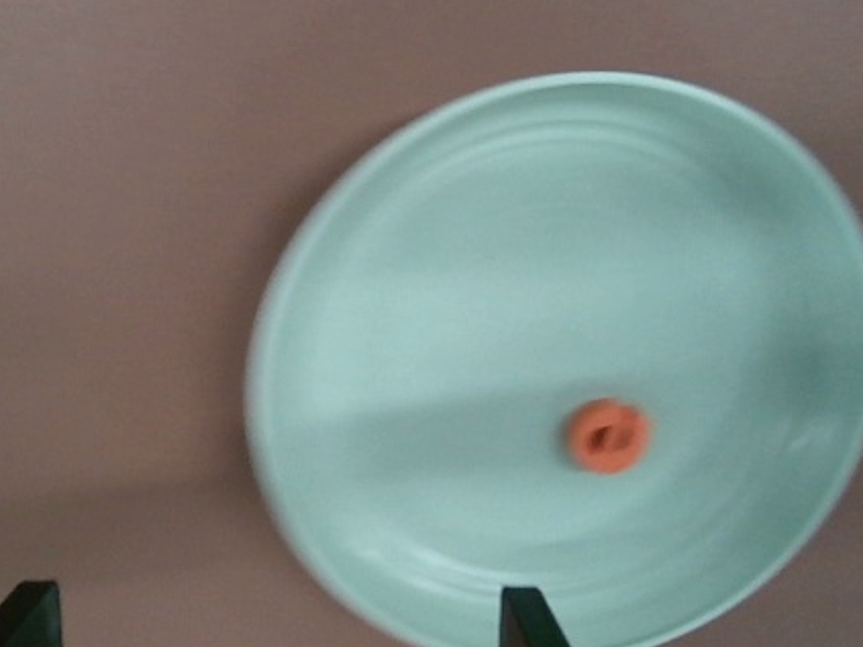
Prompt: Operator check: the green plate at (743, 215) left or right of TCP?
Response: Right.

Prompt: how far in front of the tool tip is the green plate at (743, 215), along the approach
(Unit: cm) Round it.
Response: 9 cm.

